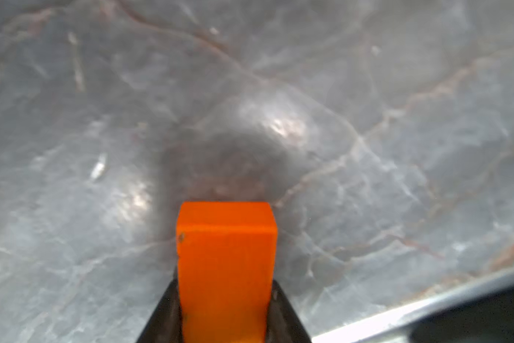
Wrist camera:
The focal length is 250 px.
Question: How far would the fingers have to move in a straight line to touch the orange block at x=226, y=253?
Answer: 3.2 cm

